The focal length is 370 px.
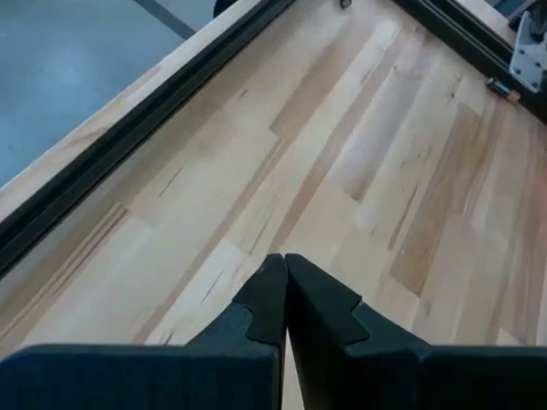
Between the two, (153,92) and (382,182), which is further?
(382,182)

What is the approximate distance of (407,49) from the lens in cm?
49.1

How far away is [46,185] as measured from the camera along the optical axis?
9.26 inches

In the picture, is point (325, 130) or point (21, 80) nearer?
point (325, 130)

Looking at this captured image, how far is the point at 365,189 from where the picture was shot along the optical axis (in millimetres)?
367

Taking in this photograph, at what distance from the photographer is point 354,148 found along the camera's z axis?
1.260 feet

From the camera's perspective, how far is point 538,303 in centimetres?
39.7

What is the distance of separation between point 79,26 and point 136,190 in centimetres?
138.6

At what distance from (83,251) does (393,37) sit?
455 mm

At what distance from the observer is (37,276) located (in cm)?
22.8

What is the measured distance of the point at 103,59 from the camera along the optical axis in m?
1.30

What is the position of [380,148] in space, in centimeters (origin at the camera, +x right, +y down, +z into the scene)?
(11.3, -6.0, 39.8)

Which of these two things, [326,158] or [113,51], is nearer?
[326,158]

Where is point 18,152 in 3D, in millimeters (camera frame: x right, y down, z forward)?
(-758, -158, 1054)

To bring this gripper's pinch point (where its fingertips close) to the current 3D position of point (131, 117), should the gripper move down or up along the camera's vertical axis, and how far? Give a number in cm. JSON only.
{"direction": "up", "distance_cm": 8.7}

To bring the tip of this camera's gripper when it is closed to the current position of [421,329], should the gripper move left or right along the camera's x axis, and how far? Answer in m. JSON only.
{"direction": "right", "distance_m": 0.124}

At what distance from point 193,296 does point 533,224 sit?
1.348 ft

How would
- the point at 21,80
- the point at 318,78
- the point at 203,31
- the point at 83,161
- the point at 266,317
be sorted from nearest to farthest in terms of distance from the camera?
the point at 266,317 → the point at 83,161 → the point at 203,31 → the point at 318,78 → the point at 21,80

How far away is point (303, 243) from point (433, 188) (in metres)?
0.18

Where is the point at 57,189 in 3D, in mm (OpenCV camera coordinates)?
(-145, -10, 239)

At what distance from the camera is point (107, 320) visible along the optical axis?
0.770 ft

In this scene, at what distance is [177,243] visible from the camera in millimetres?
273

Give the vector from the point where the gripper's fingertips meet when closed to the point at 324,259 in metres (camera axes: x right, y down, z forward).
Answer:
(0.038, 0.026, 0.207)

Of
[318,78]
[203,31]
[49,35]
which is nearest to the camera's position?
[203,31]

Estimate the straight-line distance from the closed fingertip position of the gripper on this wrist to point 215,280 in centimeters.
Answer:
17.5

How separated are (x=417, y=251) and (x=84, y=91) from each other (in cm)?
123.9

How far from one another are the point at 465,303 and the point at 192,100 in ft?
1.05
